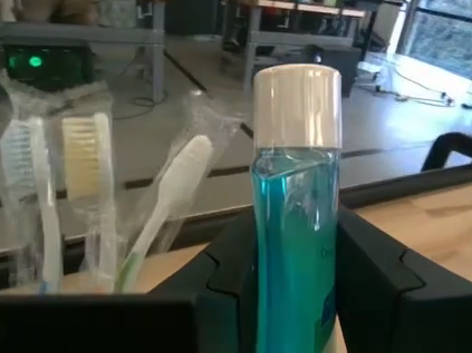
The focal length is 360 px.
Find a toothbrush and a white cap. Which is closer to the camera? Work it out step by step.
Toothbrush: pixel (182, 178), depth ≈ 15.1 cm
White cap: pixel (298, 89), depth ≈ 8.4 cm
Compare the depths: 8.4 < 15.1
Closer: white cap
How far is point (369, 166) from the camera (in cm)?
249.5
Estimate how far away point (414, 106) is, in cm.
382.8
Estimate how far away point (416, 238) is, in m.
0.39
